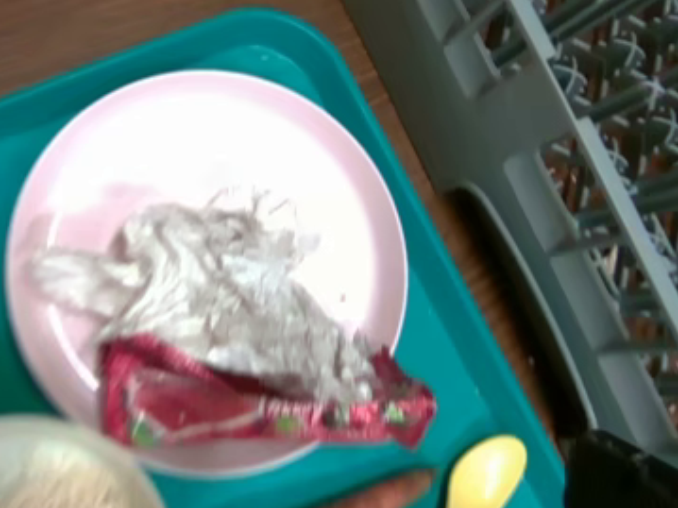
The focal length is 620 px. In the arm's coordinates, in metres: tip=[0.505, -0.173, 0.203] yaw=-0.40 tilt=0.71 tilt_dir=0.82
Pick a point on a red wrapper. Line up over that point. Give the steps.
Red wrapper: pixel (174, 403)
Spot straight below the gripper: (157, 398)
Gap right in the image ≈ 0.007 m
Gap up in the image ≈ -0.002 m
Image right, in the arm's axes = (cos(yaw), sin(yaw)) = (cos(-0.40), sin(-0.40)) = (0.921, -0.389)
Image up, in the arm's axes = (-sin(yaw), cos(yaw)) = (0.389, 0.921)
Move = gap right × image right + gap up × image up = 0.007 × (0.921, -0.389) + (-0.002) × (0.389, 0.921) = (0.006, -0.005) m
Target = tip + move = (0.505, -0.173) + (0.006, -0.005) = (0.511, -0.178) m
Distance to move = √(0.006² + (-0.005)²) = 0.008 m
Already lined up (within 0.02 m)? 0.008 < 0.02, so yes
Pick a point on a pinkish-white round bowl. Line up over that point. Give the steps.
Pinkish-white round bowl: pixel (191, 133)
Spot straight below the gripper: (157, 398)
Gap right in the image ≈ 0.012 m
Gap up in the image ≈ 0.125 m
Image right, in the arm's axes = (cos(yaw), sin(yaw)) = (cos(-0.40), sin(-0.40)) = (0.921, -0.389)
Image up, in the arm's axes = (-sin(yaw), cos(yaw)) = (0.389, 0.921)
Move = gap right × image right + gap up × image up = 0.012 × (0.921, -0.389) + 0.125 × (0.389, 0.921) = (0.060, 0.110) m
Target = tip + move = (0.505, -0.173) + (0.060, 0.110) = (0.565, -0.063) m
Distance to move = √(0.060² + 0.110²) = 0.125 m
Already lined up (within 0.02 m)? 0.125 ≥ 0.02, so no
